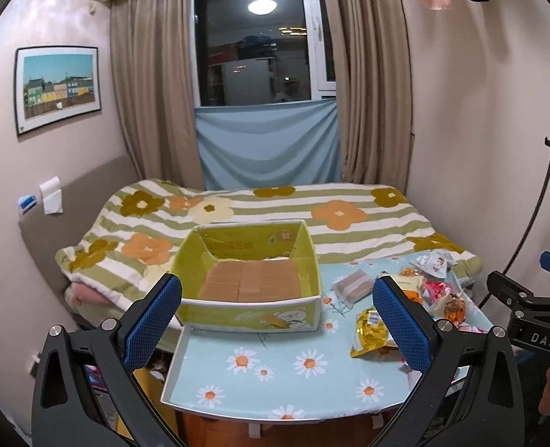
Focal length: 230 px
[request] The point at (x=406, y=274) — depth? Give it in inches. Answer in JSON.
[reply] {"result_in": 19.7}
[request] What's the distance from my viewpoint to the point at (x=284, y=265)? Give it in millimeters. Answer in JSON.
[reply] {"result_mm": 610}
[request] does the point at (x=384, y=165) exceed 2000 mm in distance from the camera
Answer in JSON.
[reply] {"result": false}
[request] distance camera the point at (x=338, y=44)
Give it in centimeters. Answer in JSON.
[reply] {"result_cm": 110.5}
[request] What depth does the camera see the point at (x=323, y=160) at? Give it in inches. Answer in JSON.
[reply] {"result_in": 66.5}
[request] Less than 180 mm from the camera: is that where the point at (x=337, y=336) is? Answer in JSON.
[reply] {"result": false}
